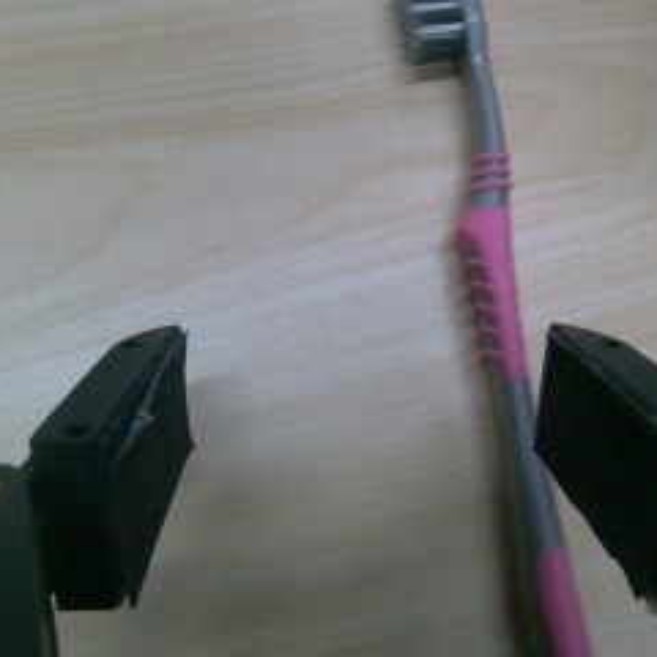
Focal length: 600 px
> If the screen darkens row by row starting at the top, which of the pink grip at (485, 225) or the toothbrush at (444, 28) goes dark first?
the toothbrush
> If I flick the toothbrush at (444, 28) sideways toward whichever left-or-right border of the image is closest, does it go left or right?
right
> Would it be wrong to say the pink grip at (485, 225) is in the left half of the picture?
yes
